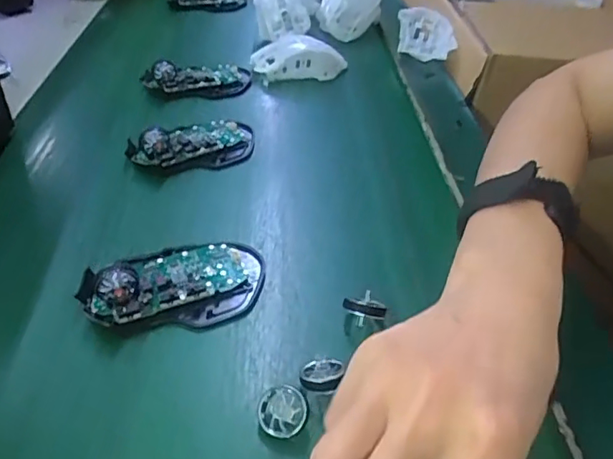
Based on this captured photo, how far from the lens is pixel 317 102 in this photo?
60.2 centimetres

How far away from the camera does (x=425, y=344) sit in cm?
20.8

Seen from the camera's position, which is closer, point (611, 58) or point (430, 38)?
point (611, 58)

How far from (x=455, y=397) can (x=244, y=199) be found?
29.1cm

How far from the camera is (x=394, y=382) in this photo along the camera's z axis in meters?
0.20

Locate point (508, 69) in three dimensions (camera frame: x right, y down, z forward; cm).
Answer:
(23.4, -18.6, 63.4)

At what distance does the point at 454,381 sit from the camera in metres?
0.19

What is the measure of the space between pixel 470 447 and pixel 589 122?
0.917ft

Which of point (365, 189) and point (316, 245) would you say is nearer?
point (316, 245)

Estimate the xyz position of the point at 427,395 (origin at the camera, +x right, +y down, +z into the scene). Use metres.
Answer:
(0.041, 0.057, 0.187)

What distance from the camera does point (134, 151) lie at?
466 mm

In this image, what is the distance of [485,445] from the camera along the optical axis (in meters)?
0.18

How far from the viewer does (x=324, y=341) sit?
331 mm

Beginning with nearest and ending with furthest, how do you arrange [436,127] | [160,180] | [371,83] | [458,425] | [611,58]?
1. [458,425]
2. [611,58]
3. [160,180]
4. [436,127]
5. [371,83]

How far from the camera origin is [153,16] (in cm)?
87.8

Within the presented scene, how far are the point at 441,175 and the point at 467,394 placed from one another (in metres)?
0.33

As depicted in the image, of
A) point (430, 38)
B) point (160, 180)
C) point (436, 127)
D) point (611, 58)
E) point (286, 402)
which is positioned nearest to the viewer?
point (286, 402)

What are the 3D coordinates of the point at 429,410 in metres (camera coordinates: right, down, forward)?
(0.041, 0.061, 0.183)

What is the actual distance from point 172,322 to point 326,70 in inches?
16.21

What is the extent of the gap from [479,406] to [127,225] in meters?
0.32

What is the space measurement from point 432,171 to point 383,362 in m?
0.32

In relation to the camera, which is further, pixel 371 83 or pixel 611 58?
pixel 371 83

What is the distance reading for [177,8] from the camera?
0.86 m
